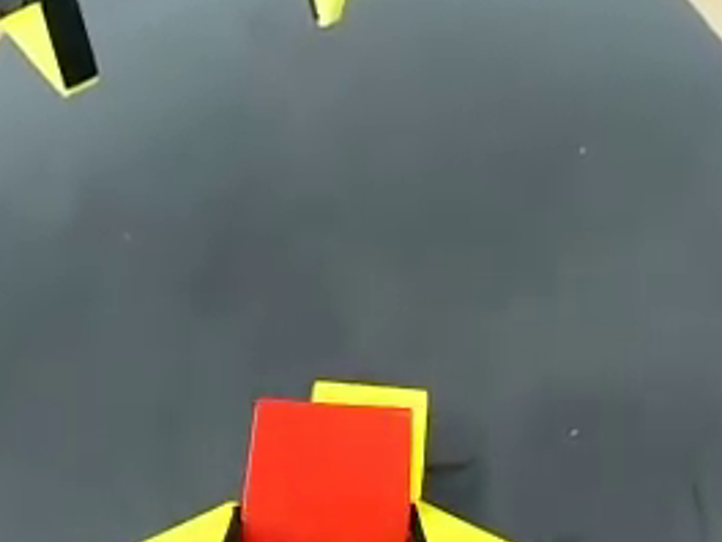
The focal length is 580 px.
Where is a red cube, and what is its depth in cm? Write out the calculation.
Position in the image: (332, 463)
Opposite edges: (247, 481), (411, 481)
Apparent span = 411 - 247 = 164 px
Physical span ~ 3.1 cm
Depth = focal length * physical span / apparent span = 580 * 3.1 / 164 = 11.0 cm
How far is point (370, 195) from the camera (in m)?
0.308
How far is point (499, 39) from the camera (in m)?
0.387
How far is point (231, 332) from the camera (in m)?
0.268
